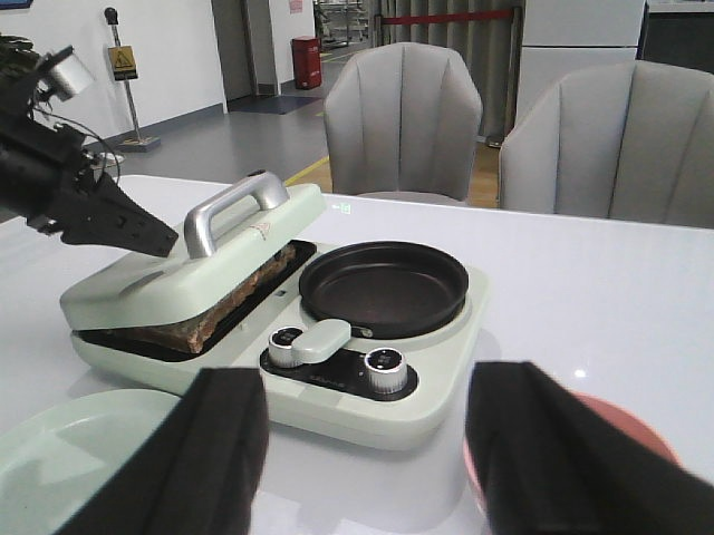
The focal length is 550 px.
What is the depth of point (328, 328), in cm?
42.8
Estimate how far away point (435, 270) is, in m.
0.570
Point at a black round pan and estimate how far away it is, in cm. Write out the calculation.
Location: (395, 289)
Edge pixels: (300, 290), (465, 290)
Size in the image = 465 - 300 = 165 px
Real size ≈ 15.5 cm
Distance from the camera = focal length · real size / size in the image = 550 · 15.5 / 165 = 51.7 cm
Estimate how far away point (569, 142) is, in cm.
122.3
